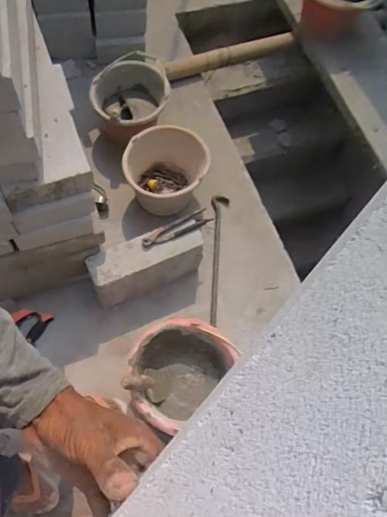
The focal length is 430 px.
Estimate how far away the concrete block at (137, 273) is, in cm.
134.4
